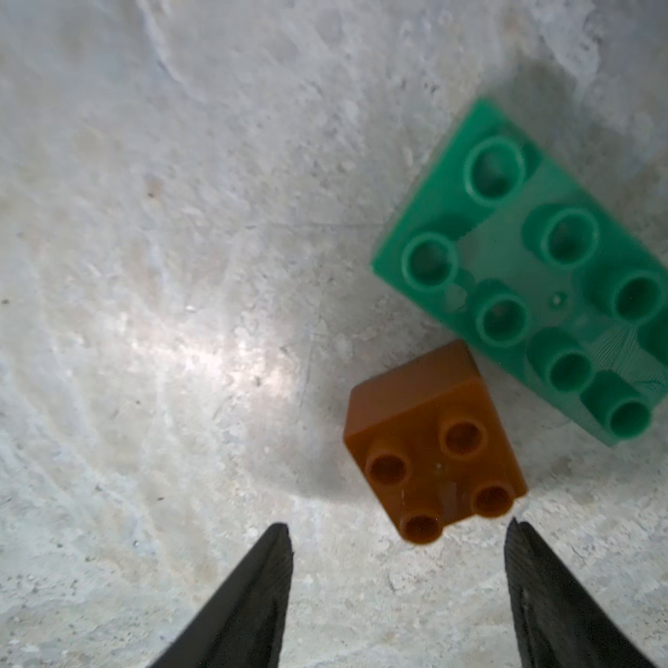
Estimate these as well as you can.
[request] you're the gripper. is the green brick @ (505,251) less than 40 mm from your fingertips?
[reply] no
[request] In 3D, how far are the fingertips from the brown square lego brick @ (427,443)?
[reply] 0.035 m
